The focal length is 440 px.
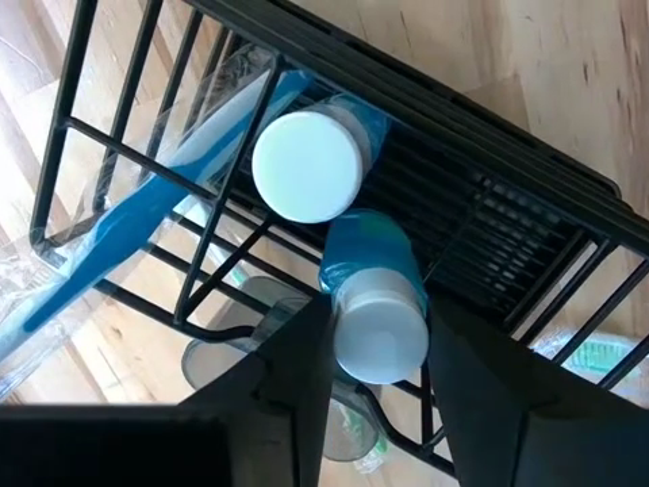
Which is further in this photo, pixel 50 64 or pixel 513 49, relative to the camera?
pixel 50 64

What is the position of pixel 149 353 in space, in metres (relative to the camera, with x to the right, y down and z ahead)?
(-0.098, 0.062, 0.247)

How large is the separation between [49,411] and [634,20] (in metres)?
0.192

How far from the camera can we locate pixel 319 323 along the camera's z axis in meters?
0.088

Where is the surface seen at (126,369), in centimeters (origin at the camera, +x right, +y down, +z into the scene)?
(-11.4, 7.3, 25.5)

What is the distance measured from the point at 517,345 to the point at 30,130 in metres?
0.231

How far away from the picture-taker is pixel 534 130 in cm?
16.5

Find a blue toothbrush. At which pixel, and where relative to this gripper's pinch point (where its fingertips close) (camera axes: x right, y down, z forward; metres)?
[134,232], offset (-0.057, -0.023, -0.007)

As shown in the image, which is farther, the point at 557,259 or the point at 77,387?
the point at 77,387

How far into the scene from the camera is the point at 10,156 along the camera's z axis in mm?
218

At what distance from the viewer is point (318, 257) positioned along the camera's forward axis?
0.201m

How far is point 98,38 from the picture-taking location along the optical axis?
18.7 centimetres

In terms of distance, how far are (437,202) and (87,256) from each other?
127mm

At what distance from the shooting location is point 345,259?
4.28 inches

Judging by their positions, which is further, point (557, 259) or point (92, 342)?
point (92, 342)

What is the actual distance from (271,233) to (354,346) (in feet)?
0.387

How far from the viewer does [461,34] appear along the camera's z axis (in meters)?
0.158

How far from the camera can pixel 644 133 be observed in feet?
0.516
